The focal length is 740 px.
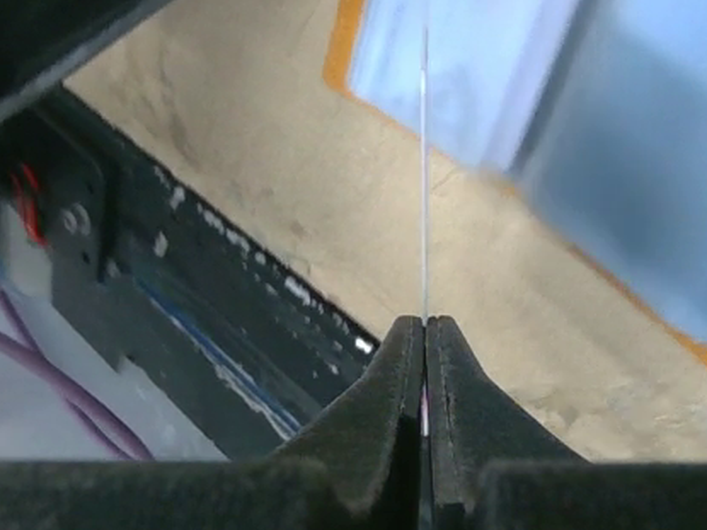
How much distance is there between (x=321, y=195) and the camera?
0.879 feet

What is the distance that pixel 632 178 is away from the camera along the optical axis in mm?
166

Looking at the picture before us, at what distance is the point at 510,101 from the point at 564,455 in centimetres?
12.9

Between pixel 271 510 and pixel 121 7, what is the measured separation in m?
0.183

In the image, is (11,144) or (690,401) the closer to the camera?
(690,401)

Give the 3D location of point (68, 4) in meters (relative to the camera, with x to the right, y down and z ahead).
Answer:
(-0.069, -0.064, 0.187)

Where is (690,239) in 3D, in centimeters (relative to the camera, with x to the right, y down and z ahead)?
(7.5, -0.6, 15.6)

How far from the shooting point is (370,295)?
0.266 m

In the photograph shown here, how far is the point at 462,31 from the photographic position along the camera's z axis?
0.193 m

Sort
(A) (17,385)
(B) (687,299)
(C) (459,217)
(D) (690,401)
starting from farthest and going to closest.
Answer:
(A) (17,385) > (C) (459,217) > (D) (690,401) > (B) (687,299)

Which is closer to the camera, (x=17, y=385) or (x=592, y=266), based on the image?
(x=592, y=266)

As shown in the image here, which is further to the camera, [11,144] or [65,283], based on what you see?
[65,283]

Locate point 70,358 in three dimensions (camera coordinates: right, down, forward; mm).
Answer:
(-158, 53, 437)

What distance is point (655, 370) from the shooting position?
197 mm

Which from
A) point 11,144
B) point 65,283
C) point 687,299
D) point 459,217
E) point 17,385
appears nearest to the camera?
point 687,299

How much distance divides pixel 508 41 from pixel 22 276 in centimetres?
35.2

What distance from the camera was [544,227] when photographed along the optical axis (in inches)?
8.19

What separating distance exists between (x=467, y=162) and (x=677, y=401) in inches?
3.46

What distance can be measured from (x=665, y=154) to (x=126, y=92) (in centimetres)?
24.5

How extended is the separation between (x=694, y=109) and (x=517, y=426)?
97mm

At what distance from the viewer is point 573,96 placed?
17.6 centimetres

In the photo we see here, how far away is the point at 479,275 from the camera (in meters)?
0.229

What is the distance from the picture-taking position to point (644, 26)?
15.7 centimetres
